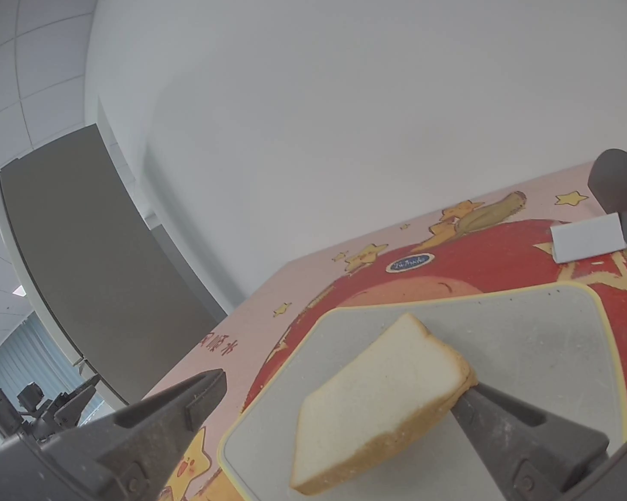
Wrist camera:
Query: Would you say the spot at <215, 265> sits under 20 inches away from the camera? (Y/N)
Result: N
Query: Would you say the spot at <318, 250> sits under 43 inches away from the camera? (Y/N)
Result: Y
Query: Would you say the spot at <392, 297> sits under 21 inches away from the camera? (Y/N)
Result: Y
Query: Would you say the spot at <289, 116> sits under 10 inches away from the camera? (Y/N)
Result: N
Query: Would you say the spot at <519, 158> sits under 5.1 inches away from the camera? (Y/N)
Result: N
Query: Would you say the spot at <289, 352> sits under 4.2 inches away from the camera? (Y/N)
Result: N
